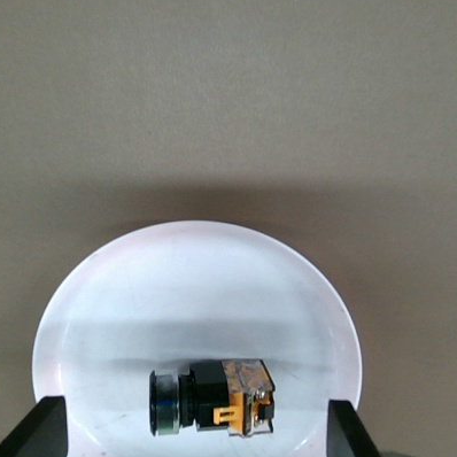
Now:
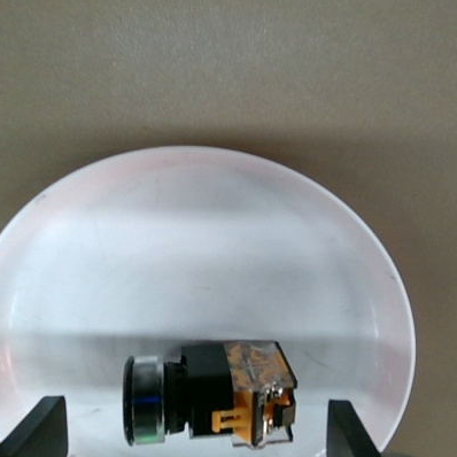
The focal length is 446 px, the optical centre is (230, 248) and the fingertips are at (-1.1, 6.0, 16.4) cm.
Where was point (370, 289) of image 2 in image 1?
[328, 320]
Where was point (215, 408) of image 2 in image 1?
[216, 406]
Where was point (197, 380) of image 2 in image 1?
[203, 386]
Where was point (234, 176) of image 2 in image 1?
[229, 239]
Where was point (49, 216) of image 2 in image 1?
[94, 269]
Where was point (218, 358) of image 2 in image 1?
[218, 372]
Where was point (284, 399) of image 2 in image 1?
[265, 399]
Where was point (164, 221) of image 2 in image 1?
[178, 270]
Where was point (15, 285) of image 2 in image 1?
[67, 318]
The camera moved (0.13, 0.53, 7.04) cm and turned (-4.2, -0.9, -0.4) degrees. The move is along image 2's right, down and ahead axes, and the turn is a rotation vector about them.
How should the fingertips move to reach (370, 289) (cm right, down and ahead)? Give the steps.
In image 1: (328, 320)
Lens distortion: small
Without the rotation = (328, 320) rotated by (4.2, 0.9, 0.4) degrees = (334, 288)
Disparity in x = 334 - 370 = -36 px
Pixels from centre = 334 - 230 = 104 px
Depth = (focal length × move right - pixels from centre × move ahead) / disparity = (446 × 0.13 - 104 × 7.04) / (-36) = (57.98 - 732.16) / (-36) = -674.18 / (-36) = 18.7 cm
Right of the camera = (x - centre x) × depth / focal length = (370 - 230) × 18.7 / 446 = 5.9 cm
Down from the camera = (y - centre y) × depth / focal length = (289 - 248) × 18.7 / 446 = 1.7 cm
From the fingertips = (right, down, depth) - fingertips = (5.9, 1.7, 18.7) - (-1.1, 6.0, 16.4) = (7.0, -4.3, 2.3) cm
Would the fingertips close on that exact spot? no
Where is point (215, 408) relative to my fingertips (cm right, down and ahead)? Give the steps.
In image 1: (216, 406)
Lens distortion: small
Without the rotation = (216, 406) rotated by (4.2, 0.9, 0.4) degrees = (222, 370)
Disparity in y = 370 - 408 = -38 px
Pixels from centre = 370 - 248 = 122 px
Depth = (focal length × move down - pixels from centre × move ahead) / disparity = (446 × 0.53 - 122 × 7.04) / (-38) = (236.38 - 858.88) / (-38) = -622.5 / (-38) = 16.4 cm
Right of the camera = (x - centre x) × depth / focal length = (215 - 230) × 16.4 / 446 = -0.6 cm
Down from the camera = (y - centre y) × depth / focal length = (408 - 248) × 16.4 / 446 = 5.9 cm
From the fingertips = (right, down, depth) - fingertips = (-0.6, 5.9, 16.4) - (-1.1, 6.0, 16.4) = (0.5, -0.1, 0.0) cm
Would the fingertips close on that exact spot? yes
